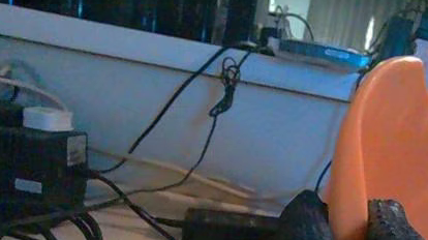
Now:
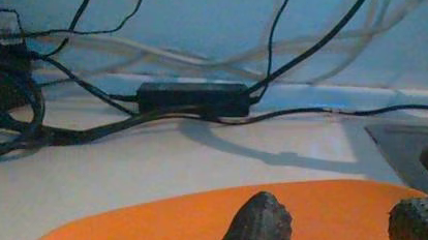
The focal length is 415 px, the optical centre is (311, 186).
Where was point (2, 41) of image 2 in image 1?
[69, 162]
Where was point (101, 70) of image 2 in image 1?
[150, 189]
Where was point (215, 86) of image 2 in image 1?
[257, 220]
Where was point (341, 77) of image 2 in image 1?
hidden
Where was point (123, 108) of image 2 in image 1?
[167, 234]
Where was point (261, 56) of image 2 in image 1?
hidden
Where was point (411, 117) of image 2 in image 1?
out of view
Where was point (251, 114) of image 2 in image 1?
out of view
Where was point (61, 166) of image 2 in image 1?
out of view
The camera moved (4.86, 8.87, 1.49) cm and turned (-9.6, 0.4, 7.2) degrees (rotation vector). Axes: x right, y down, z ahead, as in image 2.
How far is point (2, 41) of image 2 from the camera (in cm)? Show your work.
Same point in image 1: (69, 162)
Lens distortion: too large to triangulate
Estimated depth ≈ 44.9 cm
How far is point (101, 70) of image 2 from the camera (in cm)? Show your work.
Same point in image 1: (150, 189)
Lens distortion: small
Without the rotation = (150, 189) rotated by (9.6, -0.4, -7.2) degrees = (142, 140)
Disparity in y = 140 − 70 = 70 px
Pixels from centre = 140 − 186 = -46 px
Depth = (focal length × move down − pixels from centre × move ahead) / disparity = (415 × 8.87 − (-46) × 1.49) / 70 = (3681.05 − (-68.54)) / 70 = 3749.59 / 70 = 53.6 cm
